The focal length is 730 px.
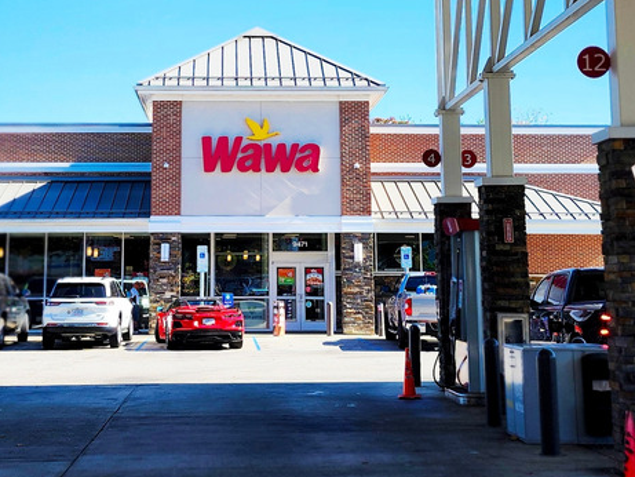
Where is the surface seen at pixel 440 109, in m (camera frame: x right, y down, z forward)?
(2.03, -2.13, 12.16)

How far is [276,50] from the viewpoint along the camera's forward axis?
2712cm

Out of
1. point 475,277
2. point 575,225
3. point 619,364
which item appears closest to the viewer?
point 619,364

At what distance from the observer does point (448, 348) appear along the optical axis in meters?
11.3

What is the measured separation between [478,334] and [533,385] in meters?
2.67

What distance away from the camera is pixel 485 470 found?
21.2ft

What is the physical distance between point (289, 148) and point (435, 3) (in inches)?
487

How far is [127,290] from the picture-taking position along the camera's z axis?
84.5ft

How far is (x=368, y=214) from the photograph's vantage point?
2476cm

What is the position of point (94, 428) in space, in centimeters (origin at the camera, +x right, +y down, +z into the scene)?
(-262, 223, 869)

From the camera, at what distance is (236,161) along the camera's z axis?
2463cm

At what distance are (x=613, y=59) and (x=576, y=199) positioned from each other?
22.0 m

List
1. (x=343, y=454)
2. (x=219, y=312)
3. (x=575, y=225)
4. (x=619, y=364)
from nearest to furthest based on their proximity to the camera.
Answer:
(x=619, y=364) < (x=343, y=454) < (x=219, y=312) < (x=575, y=225)

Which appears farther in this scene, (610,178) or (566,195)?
(566,195)

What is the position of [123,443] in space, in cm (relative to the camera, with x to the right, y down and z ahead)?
(-205, 216, 778)

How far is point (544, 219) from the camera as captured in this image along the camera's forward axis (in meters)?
24.7

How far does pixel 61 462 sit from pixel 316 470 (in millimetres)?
2434

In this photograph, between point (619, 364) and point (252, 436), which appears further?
point (252, 436)

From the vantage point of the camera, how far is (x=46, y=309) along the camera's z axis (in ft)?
64.7

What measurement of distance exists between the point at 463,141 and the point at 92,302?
15569 millimetres

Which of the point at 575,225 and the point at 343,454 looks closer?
the point at 343,454

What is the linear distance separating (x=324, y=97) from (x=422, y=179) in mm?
5532

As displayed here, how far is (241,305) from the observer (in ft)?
82.8
